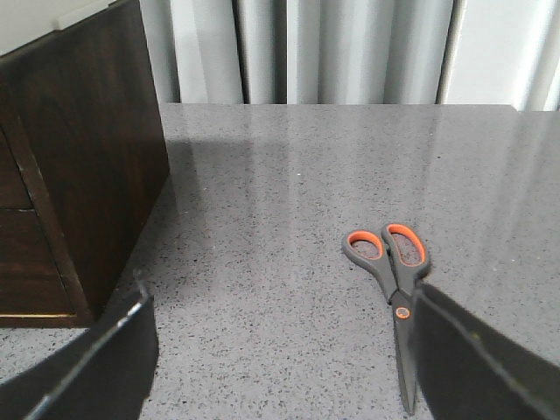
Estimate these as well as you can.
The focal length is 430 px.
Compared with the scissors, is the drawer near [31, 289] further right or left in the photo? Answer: left
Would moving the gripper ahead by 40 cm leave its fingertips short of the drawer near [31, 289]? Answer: no
